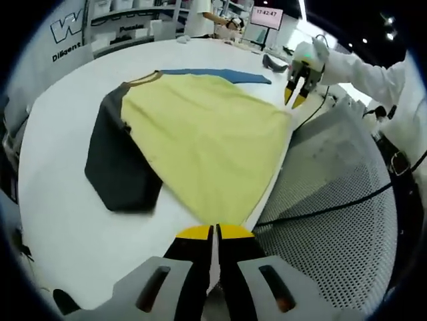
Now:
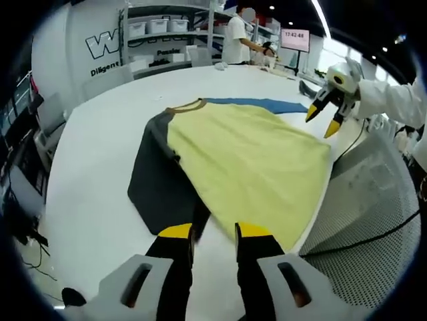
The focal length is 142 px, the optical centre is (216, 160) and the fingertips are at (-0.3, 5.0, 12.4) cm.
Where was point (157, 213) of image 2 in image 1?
[113, 188]
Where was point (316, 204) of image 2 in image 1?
[274, 170]
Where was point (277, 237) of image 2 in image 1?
[232, 204]
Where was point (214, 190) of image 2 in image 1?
[165, 158]
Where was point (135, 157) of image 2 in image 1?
[91, 134]
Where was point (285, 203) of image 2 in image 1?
[240, 169]
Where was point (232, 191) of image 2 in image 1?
[184, 158]
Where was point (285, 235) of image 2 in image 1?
[241, 202]
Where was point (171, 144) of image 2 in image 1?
[124, 117]
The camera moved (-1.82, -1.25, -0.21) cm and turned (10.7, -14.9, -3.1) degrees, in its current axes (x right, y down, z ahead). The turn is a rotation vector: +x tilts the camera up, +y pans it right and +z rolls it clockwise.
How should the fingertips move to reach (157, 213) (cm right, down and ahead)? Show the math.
Match in image 1: (113, 188)
Lens distortion: too large to triangulate
Depth ≈ 17.0 cm
Right of the camera ≈ -7.9 cm
Down from the camera ≈ 7.1 cm
Offset = (right, down, depth) − fingertips = (-7.9, 7.1, 17.0) − (-0.3, 5.0, 12.4) = (-7.6, 2.1, 4.6) cm
If I closed now, would that point be between the fingertips? no
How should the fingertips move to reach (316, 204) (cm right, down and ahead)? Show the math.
Match in image 1: (274, 170)
Lens distortion: too large to triangulate
Depth ≈ 19.0 cm
Right of the camera ≈ 17.2 cm
Down from the camera ≈ 7.6 cm
Offset = (right, down, depth) − fingertips = (17.2, 7.6, 19.0) − (-0.3, 5.0, 12.4) = (17.5, 2.6, 6.6) cm
If I closed now, would that point be between the fingertips? no
